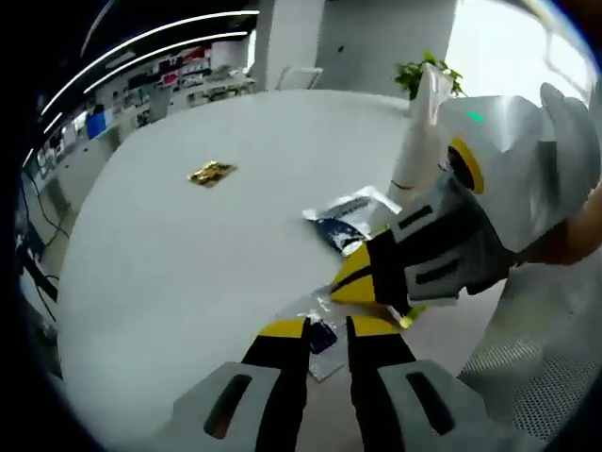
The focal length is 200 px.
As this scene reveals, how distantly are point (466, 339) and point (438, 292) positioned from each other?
0.355ft

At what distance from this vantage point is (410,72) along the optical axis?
63.7 centimetres

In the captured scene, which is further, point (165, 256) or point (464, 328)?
point (165, 256)

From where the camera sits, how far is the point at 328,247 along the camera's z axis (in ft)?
0.645

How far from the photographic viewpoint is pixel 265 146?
0.360 m

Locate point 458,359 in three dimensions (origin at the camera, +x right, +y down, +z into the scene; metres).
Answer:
(0.136, 0.119, 0.104)

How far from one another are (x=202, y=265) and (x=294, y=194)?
0.142 m

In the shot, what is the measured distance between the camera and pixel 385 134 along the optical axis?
1.503ft

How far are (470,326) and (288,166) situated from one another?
0.323 m

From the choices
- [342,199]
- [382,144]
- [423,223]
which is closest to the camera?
[423,223]

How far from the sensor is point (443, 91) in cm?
13.7

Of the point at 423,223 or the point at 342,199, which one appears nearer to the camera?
the point at 423,223

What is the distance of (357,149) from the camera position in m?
0.366

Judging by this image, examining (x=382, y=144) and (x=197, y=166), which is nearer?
(x=197, y=166)

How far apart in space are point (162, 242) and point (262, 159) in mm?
206

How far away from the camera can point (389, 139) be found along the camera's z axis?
43.7 cm

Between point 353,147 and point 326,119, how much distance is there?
0.204 meters

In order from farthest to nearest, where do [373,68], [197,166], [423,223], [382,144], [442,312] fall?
[373,68], [382,144], [197,166], [442,312], [423,223]

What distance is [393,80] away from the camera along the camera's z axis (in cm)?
179.1

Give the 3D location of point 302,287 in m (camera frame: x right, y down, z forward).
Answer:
(0.001, 0.053, 0.167)

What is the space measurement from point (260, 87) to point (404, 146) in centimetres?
270.4

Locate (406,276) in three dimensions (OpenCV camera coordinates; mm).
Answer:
(65, 31, 108)

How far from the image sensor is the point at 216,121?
514 millimetres
